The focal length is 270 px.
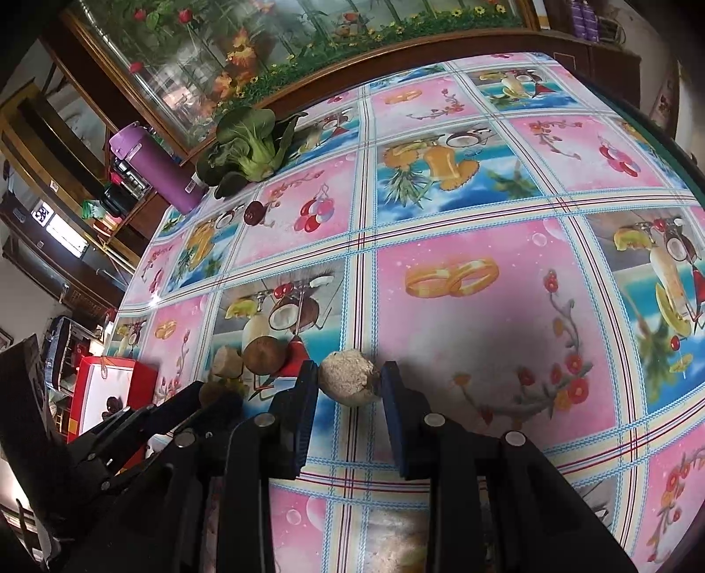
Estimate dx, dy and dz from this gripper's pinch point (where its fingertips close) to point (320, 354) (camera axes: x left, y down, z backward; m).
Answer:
(0.018, -0.004, -0.026)

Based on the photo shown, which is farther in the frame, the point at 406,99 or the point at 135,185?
the point at 135,185

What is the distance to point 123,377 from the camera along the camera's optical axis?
0.24 m

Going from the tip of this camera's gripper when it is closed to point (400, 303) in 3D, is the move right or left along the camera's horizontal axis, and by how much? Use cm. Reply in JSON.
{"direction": "right", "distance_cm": 2.7}

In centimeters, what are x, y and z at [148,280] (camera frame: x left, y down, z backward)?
(32.9, -2.8, -35.6)

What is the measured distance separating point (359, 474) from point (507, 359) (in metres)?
0.09

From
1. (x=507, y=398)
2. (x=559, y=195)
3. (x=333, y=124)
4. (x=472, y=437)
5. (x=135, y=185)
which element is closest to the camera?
(x=472, y=437)

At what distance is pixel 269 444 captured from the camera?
7.1 centimetres

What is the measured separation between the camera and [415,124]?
0.25 metres

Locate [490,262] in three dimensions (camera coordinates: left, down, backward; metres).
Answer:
(-0.079, -0.020, -0.137)

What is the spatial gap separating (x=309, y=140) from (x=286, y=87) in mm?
878

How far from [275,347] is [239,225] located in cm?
19.4

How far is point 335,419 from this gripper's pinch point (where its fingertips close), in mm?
28

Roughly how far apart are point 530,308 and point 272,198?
270 millimetres

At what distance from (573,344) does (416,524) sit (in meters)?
0.11

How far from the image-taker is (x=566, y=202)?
13.0cm

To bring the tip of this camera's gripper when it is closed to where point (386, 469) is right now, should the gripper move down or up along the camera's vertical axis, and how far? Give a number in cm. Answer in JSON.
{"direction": "down", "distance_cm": 4.3}

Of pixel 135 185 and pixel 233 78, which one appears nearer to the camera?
pixel 233 78

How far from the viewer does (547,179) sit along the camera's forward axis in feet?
0.47

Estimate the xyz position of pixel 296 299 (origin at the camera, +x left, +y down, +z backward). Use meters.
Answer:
(0.036, 0.001, -0.184)

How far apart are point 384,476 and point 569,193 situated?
208 mm

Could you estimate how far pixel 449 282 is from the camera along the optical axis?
0.467 ft

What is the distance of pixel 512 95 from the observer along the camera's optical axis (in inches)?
8.37

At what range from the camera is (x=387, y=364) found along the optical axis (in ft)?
0.38

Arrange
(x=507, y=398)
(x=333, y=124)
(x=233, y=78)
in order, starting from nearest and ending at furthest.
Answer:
(x=507, y=398) → (x=333, y=124) → (x=233, y=78)

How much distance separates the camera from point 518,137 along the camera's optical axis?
17.7 cm

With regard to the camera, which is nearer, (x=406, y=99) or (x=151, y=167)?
(x=406, y=99)
